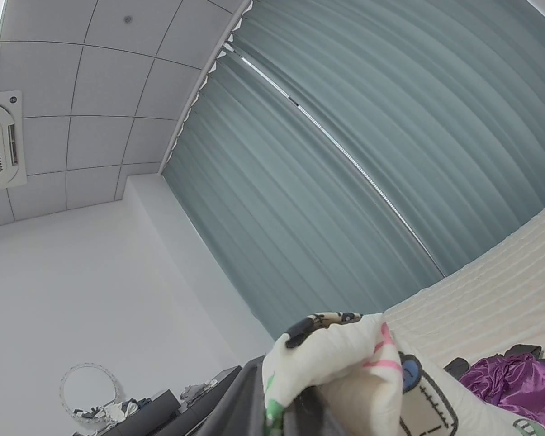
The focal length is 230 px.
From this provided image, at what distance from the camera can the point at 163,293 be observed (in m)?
2.252

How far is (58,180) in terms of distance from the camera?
179.3cm

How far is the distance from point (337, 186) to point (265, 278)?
1080mm

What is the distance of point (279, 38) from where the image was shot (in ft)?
5.250

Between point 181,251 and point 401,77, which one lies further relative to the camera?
point 181,251

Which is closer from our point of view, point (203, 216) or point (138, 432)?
point (138, 432)

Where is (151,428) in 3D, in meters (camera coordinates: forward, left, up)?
(1.116, 0.840, -1.440)

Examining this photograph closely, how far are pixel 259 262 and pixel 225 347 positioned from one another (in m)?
0.872

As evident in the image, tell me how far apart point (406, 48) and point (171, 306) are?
9.533 ft

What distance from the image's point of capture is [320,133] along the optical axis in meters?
1.583

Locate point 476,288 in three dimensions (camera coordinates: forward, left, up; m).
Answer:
(0.718, -0.813, -0.260)

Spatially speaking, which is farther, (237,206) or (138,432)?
(237,206)

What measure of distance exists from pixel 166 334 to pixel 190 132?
6.864 feet

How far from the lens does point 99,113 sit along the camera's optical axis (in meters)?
1.668

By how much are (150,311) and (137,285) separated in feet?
1.034

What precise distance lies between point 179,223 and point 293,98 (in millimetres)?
1752

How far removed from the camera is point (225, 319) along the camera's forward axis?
209.3 centimetres

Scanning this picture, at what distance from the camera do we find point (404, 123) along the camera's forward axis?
1.265 metres

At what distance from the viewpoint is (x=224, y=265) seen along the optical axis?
7.947ft

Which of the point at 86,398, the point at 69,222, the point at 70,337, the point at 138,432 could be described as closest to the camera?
the point at 138,432

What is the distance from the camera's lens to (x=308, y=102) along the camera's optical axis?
1.584 metres

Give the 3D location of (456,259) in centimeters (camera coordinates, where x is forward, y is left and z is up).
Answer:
(119.8, -112.8, -23.1)

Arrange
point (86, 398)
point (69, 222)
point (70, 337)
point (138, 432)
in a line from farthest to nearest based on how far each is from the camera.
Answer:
1. point (69, 222)
2. point (70, 337)
3. point (86, 398)
4. point (138, 432)
